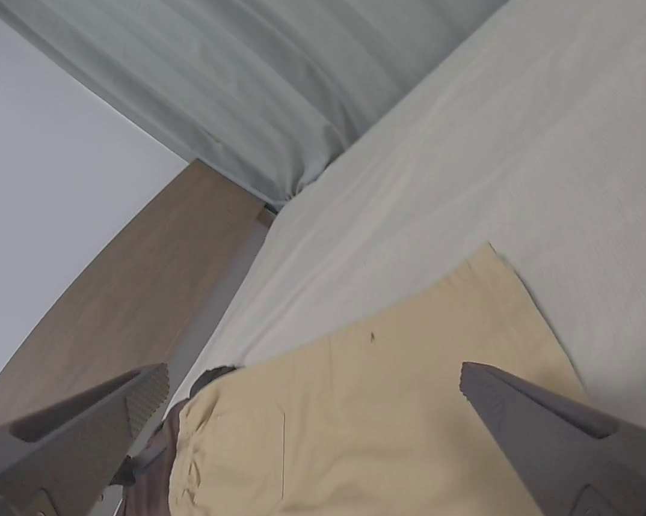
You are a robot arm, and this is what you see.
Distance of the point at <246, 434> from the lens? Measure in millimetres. 363 millimeters
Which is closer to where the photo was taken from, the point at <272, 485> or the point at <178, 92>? the point at <272, 485>
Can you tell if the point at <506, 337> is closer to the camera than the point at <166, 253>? yes
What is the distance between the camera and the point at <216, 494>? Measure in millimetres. 317 millimeters
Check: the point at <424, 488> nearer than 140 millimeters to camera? no
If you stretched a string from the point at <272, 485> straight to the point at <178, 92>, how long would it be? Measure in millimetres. 1337 millimeters
